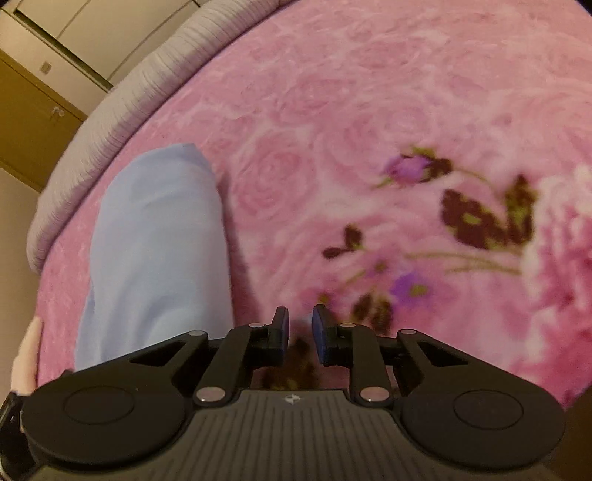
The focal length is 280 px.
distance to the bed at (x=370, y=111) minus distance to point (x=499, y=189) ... 89 mm.
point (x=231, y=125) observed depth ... 355 mm.
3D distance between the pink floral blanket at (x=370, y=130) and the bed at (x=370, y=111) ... 26 mm.
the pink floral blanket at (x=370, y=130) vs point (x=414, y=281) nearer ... Point (x=414, y=281).
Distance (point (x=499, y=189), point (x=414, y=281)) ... 79 mm.
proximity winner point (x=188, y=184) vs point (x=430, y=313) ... Point (x=430, y=313).
